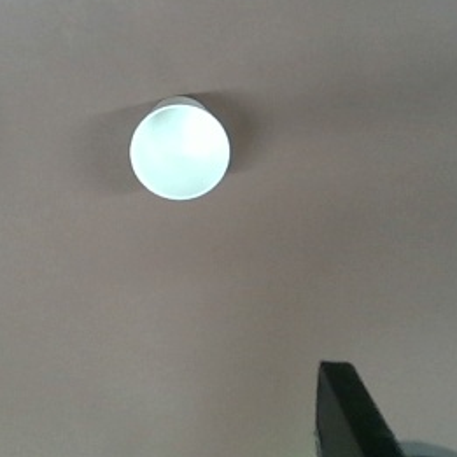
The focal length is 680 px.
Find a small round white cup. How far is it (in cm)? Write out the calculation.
Position in the image: (179, 144)
Opposite edges: (145, 116), (215, 186)
Apparent span = √((215 − 145)² + (186 − 116)²) = 99 px
Actual span ≈ 7.6 cm
Depth = focal length × actual span / apparent span = 680 × 7.6 / 99 = 52.2 cm
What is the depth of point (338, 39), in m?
0.586
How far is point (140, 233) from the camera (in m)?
0.636
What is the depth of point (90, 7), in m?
0.582
